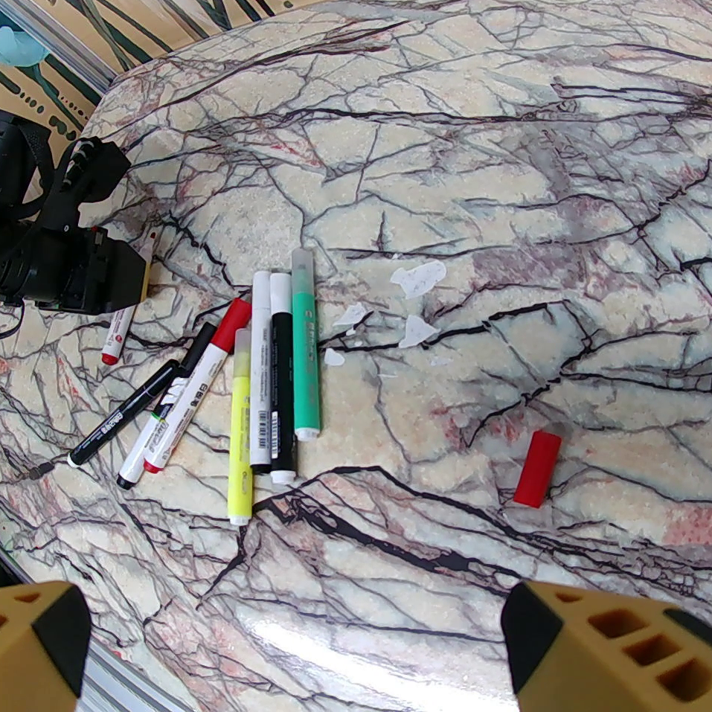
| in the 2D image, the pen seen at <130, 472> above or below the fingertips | above |
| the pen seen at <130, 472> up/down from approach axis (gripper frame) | down: 17.0 cm |
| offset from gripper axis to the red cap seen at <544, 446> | right: 11.8 cm; down: 6.6 cm |
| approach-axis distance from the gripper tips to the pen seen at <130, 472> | 21.1 cm |
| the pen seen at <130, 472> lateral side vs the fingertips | left |
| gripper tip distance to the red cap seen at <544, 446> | 17.8 cm |
